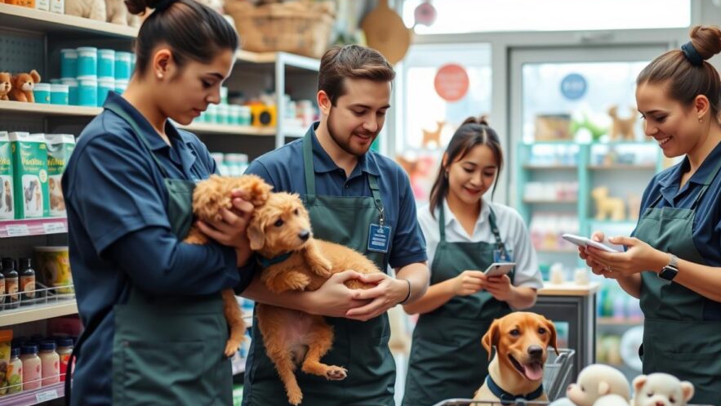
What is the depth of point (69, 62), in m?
3.955
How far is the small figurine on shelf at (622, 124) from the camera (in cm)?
755.1
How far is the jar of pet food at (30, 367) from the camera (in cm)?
350.4
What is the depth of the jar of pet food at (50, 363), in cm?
358.8
